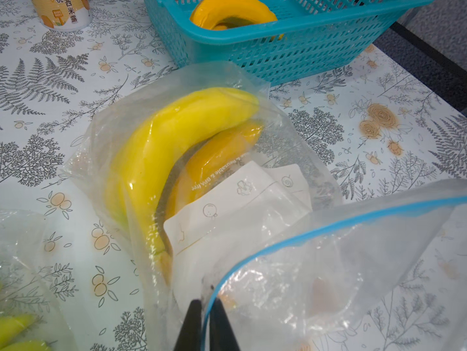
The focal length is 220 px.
Query: For someone standing in front of the camera and facing it, is the teal basket at (x=327, y=24) to their right or left?
Result: Left.
Query: Suppose a fan blew on the teal basket at (x=327, y=24) from the side that faces away from the centre of the picture. Which way would it get pushed, right or left?
Result: Left.
